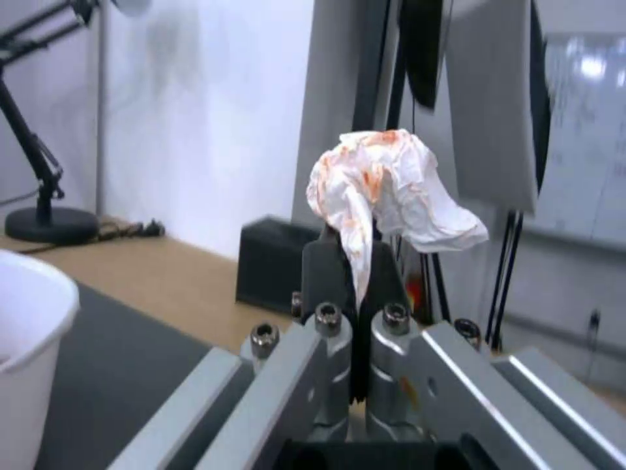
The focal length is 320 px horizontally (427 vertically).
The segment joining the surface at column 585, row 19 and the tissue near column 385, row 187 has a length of 261 centimeters.
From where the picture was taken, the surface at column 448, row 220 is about 12 centimeters away.
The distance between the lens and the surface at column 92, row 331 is 38 centimeters.
